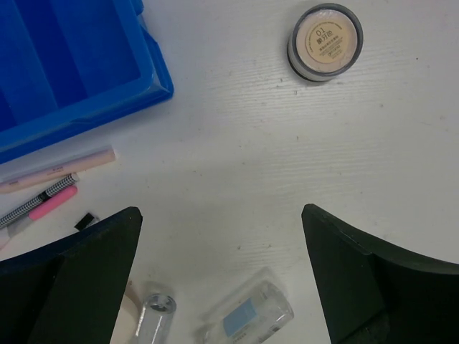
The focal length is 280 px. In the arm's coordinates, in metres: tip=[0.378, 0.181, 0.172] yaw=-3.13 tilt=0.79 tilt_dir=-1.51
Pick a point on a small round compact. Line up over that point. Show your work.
Small round compact: at (325, 42)
Spot straight below the gripper: (234, 180)
Gap right in the image ≈ 0.083 m
Gap up in the image ≈ 0.123 m
Image right, in the arm's axes = (cos(yaw), sin(yaw)) = (cos(-3.13), sin(-3.13)) = (-1.000, -0.012)
Image up, in the arm's axes = (-sin(yaw), cos(yaw)) = (0.012, -1.000)
Move = gap right × image right + gap up × image up = 0.083 × (-1.000, -0.012) + 0.123 × (0.012, -1.000) = (-0.082, -0.124) m
New position = tip + move = (0.378, 0.181) + (-0.082, -0.124) = (0.296, 0.057) m
Length of the move = √((-0.082)² + (-0.124)²) = 0.149 m
Lined up before moving (within 0.02 m)? 0.149 ≥ 0.02, so no
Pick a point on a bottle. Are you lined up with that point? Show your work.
Bottle: at (265, 312)
Spot straight below the gripper: (234, 180)
Gap right in the image ≈ 0.030 m
Gap up in the image ≈ -0.126 m
Image right, in the arm's axes = (cos(yaw), sin(yaw)) = (cos(-3.13), sin(-3.13)) = (-1.000, -0.012)
Image up, in the arm's axes = (-sin(yaw), cos(yaw)) = (0.012, -1.000)
Move = gap right × image right + gap up × image up = 0.030 × (-1.000, -0.012) + (-0.126) × (0.012, -1.000) = (-0.032, 0.126) m
New position = tip + move = (0.378, 0.181) + (-0.032, 0.126) = (0.346, 0.307) m
Length of the move = √((-0.032)² + 0.126²) = 0.130 m
Lined up (within 0.02 m)? 0.130 ≥ 0.02, so no
